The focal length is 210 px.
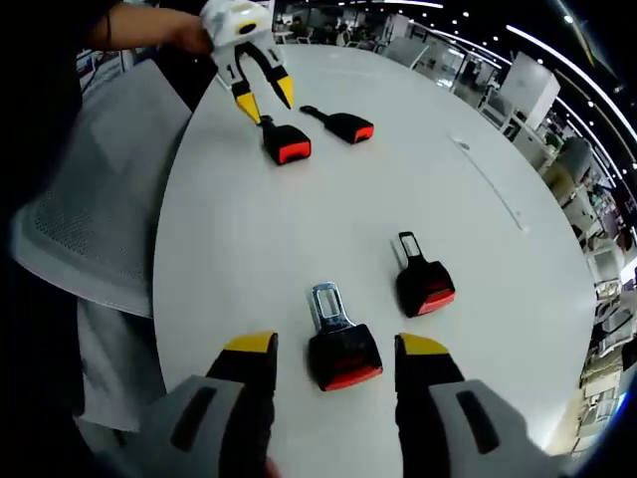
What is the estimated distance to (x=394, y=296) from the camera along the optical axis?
19.2 centimetres

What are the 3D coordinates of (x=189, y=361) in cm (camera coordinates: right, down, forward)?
(-12.0, 10.5, 13.5)

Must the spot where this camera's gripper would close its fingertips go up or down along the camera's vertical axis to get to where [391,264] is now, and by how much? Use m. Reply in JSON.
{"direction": "up", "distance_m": 0.040}

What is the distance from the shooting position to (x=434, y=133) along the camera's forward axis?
397 mm

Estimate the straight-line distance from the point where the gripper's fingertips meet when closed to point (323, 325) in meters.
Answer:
0.038

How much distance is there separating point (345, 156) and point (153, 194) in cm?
29.9

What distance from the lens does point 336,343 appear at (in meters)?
0.139

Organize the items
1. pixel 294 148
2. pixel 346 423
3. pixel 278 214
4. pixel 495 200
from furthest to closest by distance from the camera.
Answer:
pixel 495 200 > pixel 294 148 > pixel 278 214 > pixel 346 423

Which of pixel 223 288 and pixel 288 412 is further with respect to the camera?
pixel 223 288

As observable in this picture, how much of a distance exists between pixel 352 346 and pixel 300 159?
0.238 m

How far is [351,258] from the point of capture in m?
0.207

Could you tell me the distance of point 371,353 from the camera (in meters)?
0.135

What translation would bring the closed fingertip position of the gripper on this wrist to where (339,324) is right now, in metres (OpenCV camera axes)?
(0.008, 0.005, 0.040)

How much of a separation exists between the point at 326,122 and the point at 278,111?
0.117 meters

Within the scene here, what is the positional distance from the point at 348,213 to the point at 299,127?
7.78 inches

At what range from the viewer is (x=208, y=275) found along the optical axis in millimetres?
179

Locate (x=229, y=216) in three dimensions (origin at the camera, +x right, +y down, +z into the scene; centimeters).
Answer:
(-10.7, -3.0, 21.5)

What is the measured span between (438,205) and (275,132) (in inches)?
9.79

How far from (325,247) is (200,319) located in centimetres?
14.0

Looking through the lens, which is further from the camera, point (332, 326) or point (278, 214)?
point (278, 214)

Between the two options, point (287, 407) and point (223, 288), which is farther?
point (223, 288)

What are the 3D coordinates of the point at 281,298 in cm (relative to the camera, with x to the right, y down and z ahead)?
(-3.9, 4.8, 17.9)

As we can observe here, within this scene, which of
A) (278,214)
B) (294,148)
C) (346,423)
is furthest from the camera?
(294,148)

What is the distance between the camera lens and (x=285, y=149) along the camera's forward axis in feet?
0.798

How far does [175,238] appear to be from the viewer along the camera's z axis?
0.630ft

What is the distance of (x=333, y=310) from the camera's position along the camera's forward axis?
7.04 inches

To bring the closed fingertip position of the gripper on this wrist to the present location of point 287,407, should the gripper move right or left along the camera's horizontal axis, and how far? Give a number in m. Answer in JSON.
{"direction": "left", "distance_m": 0.036}
